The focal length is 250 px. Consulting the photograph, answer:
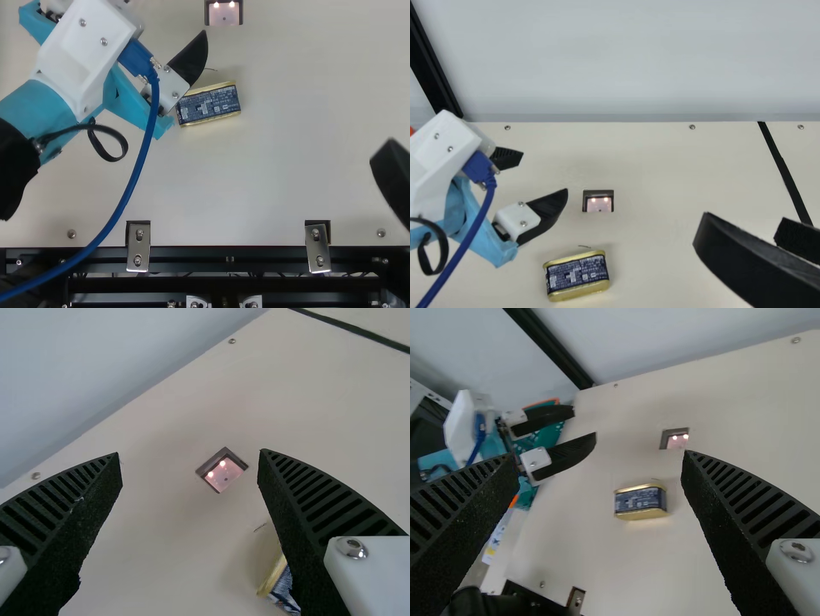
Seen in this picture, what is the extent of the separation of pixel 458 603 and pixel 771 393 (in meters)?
0.688

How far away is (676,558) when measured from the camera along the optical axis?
423 millimetres

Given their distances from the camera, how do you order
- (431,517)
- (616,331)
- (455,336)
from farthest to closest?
(455,336) > (616,331) > (431,517)

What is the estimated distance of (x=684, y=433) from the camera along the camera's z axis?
530mm

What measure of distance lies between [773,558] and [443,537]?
8.8 cm

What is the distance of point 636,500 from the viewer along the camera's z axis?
0.458 meters

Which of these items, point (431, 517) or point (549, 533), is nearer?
point (431, 517)

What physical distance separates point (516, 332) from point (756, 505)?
2.790 ft

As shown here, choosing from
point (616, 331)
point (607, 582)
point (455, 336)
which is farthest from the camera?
point (455, 336)

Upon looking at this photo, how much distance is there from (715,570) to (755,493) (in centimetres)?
35.6

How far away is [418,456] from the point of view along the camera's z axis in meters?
1.058

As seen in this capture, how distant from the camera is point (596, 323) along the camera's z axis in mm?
638

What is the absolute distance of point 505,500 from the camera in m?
0.108

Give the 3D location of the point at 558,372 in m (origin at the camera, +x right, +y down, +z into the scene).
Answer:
(-0.198, -0.309, 0.868)

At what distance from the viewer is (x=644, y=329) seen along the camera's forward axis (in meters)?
0.619

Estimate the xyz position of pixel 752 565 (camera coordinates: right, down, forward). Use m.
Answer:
(0.037, 0.028, 0.067)

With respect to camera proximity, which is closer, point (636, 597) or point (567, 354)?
point (636, 597)

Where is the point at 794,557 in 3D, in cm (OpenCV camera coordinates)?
(4.2, 2.2, 5.9)

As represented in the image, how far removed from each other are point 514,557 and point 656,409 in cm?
51.8

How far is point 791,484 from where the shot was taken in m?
0.379

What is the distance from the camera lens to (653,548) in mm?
453

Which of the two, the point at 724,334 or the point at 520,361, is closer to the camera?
the point at 724,334

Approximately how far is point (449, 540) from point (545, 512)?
0.606 metres
